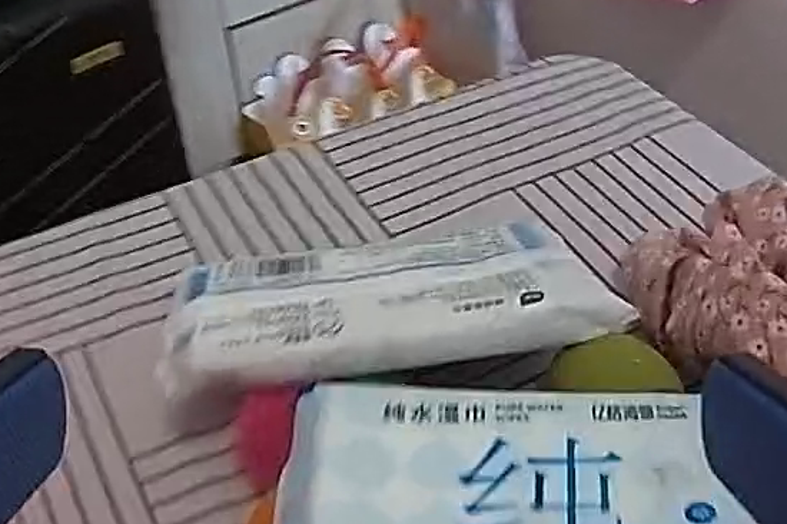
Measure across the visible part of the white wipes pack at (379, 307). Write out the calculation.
Physical span ≈ 12.9 cm
Edges: (165, 339), (595, 276)
Span in the image = √((595 − 165)² + (339 − 276)²) = 435 px
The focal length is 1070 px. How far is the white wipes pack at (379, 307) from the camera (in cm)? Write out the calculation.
Depth = focal length × physical span ÷ span in the image = 1070 × 12.9 ÷ 435 = 31.7 cm
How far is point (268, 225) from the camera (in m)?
0.41
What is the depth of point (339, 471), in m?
0.25
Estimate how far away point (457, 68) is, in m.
1.29
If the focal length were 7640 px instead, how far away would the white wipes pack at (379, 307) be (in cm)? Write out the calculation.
Depth = focal length × physical span ÷ span in the image = 7640 × 12.9 ÷ 435 = 226.6 cm
